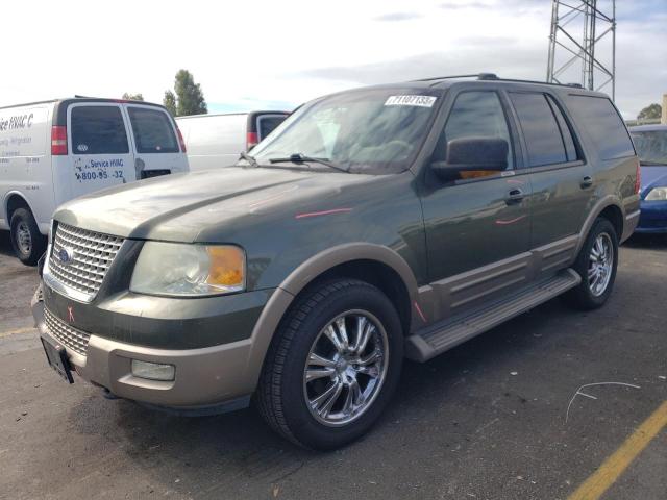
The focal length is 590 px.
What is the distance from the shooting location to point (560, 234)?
447cm

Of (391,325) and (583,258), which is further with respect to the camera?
(583,258)

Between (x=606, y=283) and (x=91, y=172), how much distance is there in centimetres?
565

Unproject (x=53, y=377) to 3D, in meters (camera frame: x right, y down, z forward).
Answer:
(-1.86, 0.85, 3.91)

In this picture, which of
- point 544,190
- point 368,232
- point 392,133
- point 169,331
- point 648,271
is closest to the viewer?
point 169,331

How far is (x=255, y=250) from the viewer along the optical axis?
2.57 metres

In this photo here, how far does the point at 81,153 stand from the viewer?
6793 millimetres

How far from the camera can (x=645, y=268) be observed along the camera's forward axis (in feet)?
21.8

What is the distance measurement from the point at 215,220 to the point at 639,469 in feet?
7.41

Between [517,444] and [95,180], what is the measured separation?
18.7 ft

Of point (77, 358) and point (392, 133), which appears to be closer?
point (77, 358)

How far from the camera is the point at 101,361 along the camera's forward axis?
2.59m

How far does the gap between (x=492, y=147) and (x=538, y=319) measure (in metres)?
2.15

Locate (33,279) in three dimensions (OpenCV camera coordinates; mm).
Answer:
(-3387, 336, 6629)

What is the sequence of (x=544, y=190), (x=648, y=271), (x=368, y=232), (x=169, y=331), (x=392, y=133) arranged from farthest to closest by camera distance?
1. (x=648, y=271)
2. (x=544, y=190)
3. (x=392, y=133)
4. (x=368, y=232)
5. (x=169, y=331)

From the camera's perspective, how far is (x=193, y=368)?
2438 millimetres

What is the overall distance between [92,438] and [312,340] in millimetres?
1369

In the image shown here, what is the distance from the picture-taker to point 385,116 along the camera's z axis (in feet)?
12.1

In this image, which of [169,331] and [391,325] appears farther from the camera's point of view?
[391,325]

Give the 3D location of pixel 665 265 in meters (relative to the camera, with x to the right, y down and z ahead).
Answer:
(3.83, 0.17, 6.76)

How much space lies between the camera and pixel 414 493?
101 inches

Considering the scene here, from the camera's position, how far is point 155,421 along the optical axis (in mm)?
3283

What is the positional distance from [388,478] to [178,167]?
6023 millimetres
